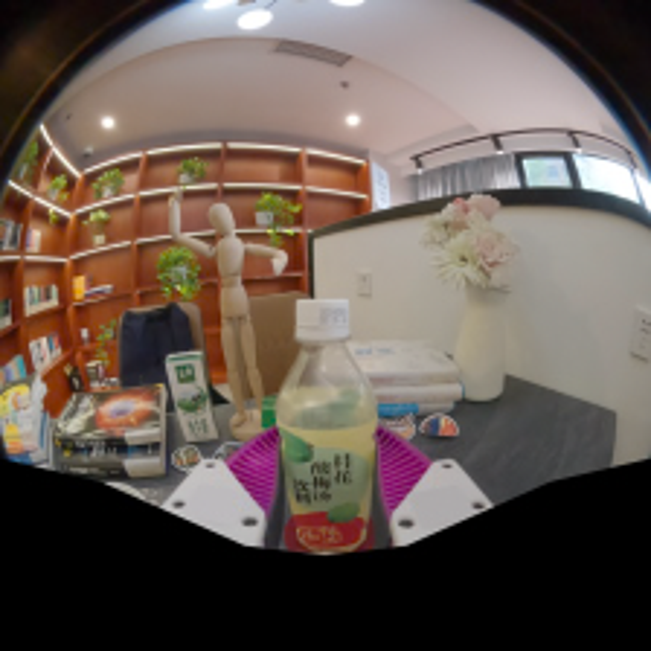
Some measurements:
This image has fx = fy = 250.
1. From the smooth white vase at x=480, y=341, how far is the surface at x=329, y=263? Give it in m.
0.87 m
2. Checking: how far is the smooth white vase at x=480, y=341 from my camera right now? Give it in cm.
38 cm
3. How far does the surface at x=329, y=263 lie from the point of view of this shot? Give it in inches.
45 in
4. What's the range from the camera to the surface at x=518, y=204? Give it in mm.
379 mm
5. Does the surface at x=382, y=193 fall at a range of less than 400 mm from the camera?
no
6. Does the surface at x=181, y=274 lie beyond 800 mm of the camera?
yes
